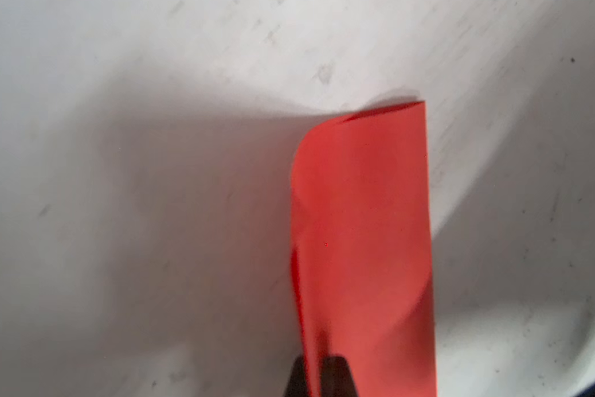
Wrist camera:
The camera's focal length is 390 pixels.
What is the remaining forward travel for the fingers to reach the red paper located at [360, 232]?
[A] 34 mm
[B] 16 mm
B
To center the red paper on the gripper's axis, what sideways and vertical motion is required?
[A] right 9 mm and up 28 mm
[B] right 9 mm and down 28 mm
A
